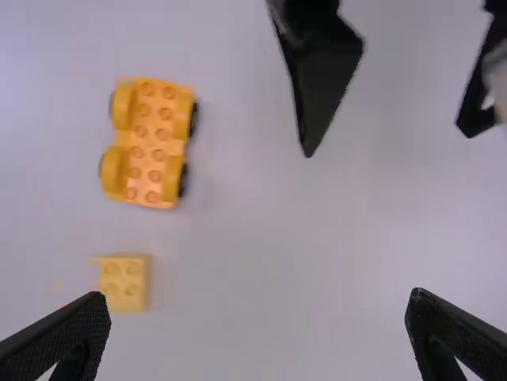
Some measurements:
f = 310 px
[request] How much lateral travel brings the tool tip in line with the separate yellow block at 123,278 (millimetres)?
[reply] Around 99 millimetres to the left.
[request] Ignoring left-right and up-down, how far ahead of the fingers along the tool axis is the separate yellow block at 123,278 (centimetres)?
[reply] Close to 11.0 centimetres.
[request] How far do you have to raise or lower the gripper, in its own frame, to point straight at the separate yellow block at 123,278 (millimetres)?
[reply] Move the gripper 84 millimetres down.
